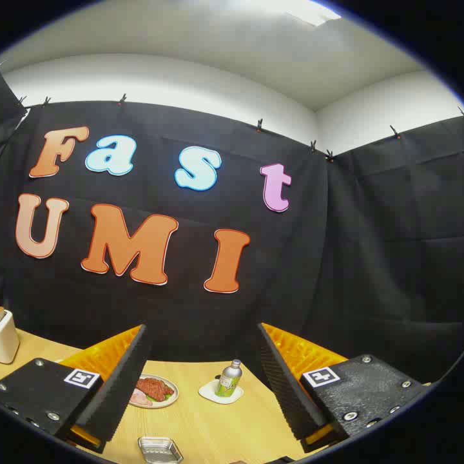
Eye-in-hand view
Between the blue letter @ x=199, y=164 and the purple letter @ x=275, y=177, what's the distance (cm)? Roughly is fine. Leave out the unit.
37
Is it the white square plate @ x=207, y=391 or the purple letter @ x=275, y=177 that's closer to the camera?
white square plate
